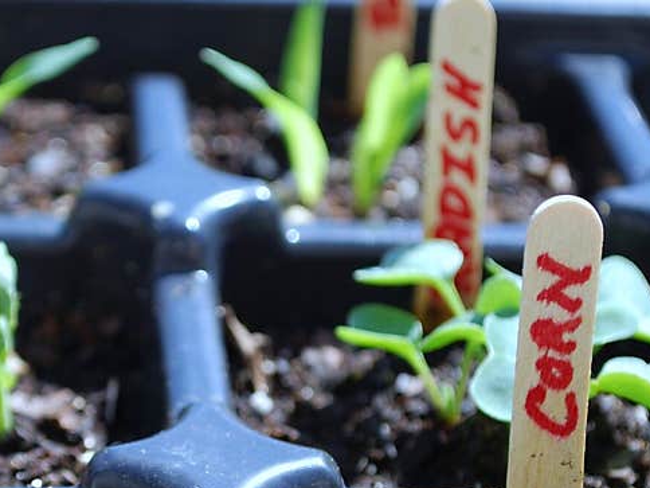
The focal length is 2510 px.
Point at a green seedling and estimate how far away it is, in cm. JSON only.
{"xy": [502, 331], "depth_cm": 36.5}
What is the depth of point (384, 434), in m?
0.398
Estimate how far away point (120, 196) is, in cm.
42.6
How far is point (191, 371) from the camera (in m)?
0.385
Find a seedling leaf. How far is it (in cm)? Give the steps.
Position in the image: (289, 123)
Edges: (210, 49), (325, 187)
Apparent size = sqrt((325 - 210)^2 + (187 - 49)^2) = 180 px
Actual size ≈ 3.2 cm
Depth = focal length * actual size / apparent size = 2510 * 3.2 / 180 = 44.6 cm
